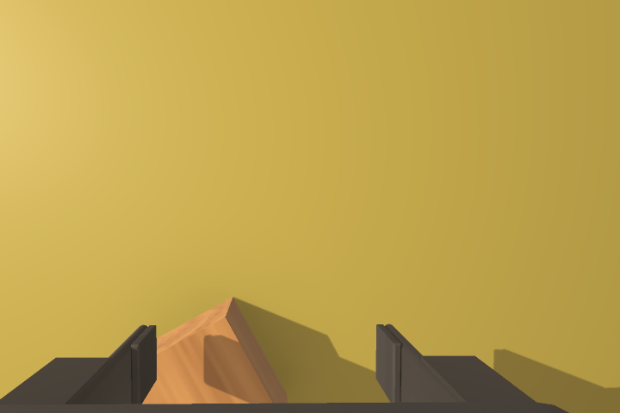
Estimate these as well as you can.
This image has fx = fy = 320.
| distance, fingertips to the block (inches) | 0.9 |
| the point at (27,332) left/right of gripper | left |
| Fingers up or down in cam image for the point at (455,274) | up |
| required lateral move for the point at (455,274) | right |
